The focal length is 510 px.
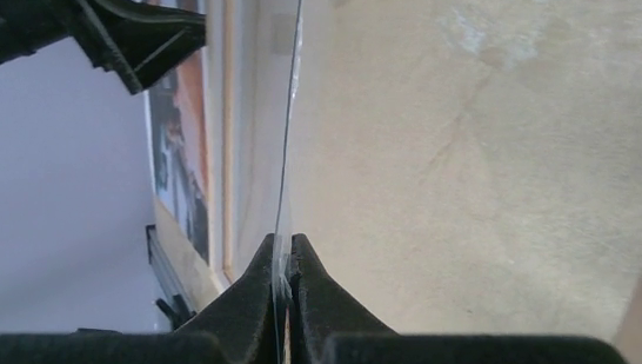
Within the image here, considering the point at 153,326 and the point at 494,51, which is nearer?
the point at 494,51

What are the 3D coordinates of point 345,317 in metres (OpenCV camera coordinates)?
(0.004, 0.023, 0.086)

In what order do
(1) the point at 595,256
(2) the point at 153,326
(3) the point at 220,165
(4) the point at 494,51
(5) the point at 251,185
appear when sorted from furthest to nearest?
(2) the point at 153,326
(3) the point at 220,165
(5) the point at 251,185
(4) the point at 494,51
(1) the point at 595,256

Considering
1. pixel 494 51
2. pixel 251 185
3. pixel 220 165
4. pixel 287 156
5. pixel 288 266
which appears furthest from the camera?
pixel 220 165

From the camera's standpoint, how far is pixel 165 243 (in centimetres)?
74.0

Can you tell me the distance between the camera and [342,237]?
0.275 metres

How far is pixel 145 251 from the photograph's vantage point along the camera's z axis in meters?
0.845

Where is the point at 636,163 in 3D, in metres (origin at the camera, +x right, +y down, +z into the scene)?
(0.081, -0.005, 0.136)

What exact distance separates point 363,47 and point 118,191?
65.4 centimetres

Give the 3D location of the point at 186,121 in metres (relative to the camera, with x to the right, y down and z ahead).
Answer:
(-0.138, -0.061, 0.517)

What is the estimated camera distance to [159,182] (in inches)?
27.03

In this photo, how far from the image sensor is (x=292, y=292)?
3.84 inches

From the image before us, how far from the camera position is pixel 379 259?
247 millimetres

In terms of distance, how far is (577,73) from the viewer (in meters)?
0.146

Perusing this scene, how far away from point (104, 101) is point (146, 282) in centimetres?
32.0

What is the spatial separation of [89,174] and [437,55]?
27.08 inches

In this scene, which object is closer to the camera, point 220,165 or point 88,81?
point 220,165

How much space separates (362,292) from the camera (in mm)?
264

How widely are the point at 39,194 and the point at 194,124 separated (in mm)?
387

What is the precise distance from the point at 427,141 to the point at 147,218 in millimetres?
707

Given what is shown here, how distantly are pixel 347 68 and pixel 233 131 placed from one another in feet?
0.549

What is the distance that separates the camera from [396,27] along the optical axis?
8.33 inches
